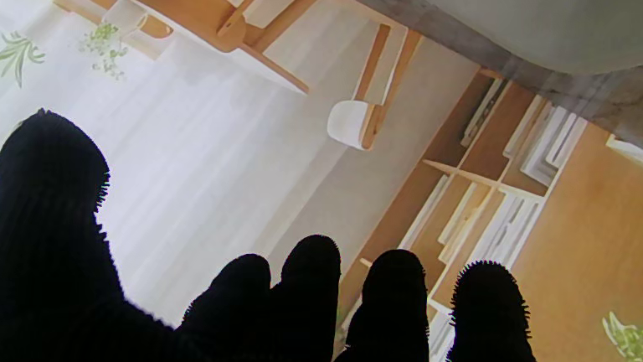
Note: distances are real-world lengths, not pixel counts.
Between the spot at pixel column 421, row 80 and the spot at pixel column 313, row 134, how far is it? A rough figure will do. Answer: roughly 5 inches
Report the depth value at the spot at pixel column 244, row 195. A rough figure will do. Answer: It's 17 inches away.
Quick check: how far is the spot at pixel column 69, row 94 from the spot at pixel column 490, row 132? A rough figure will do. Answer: They're about 17 inches apart.
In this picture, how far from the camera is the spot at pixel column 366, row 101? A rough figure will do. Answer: Somewhere near 18 inches.
